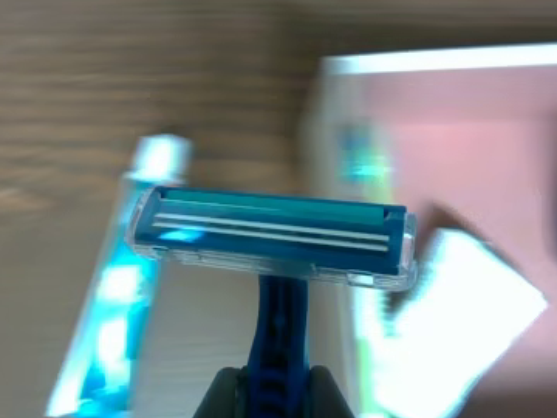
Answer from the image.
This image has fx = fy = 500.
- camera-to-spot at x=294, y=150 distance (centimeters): 27.2
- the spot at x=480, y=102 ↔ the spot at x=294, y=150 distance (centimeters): 9.5
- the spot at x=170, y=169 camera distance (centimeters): 25.0
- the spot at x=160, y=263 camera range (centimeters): 25.9
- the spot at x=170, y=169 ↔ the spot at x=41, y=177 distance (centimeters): 7.2
